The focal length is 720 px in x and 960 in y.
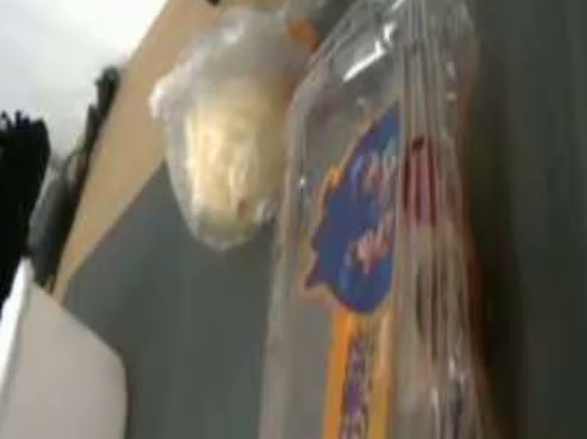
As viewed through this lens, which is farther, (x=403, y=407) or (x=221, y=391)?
(x=221, y=391)

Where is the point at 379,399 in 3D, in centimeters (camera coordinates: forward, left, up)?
(22.9, -2.7, -4.2)

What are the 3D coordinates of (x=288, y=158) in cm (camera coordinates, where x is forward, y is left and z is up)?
(32.5, 0.2, 2.1)

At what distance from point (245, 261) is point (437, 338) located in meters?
0.21

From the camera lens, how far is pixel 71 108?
1.07m

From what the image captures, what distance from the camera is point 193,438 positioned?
411 mm

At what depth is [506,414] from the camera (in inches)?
9.25

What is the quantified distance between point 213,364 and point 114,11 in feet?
2.02

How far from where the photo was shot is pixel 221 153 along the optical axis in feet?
1.34

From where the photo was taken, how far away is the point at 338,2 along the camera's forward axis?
0.43 m

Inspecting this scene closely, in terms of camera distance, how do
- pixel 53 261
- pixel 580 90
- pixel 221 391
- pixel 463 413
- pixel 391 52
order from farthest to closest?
pixel 53 261
pixel 221 391
pixel 391 52
pixel 580 90
pixel 463 413

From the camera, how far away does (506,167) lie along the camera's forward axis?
27.0 centimetres

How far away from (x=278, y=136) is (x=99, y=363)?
196 mm

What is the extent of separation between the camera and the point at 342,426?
238mm

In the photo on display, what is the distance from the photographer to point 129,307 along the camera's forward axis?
0.58m

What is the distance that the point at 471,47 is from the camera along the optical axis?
0.912 ft

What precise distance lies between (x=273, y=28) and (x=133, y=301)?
24.3 centimetres

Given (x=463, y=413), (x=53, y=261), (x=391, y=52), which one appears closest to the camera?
(x=463, y=413)

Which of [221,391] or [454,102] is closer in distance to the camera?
[454,102]

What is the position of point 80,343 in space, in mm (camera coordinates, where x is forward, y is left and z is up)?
(503, 147, -64)

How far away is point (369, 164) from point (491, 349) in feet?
0.23

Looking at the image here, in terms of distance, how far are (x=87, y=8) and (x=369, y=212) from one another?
30.24 inches

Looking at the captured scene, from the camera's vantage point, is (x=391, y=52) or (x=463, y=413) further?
(x=391, y=52)
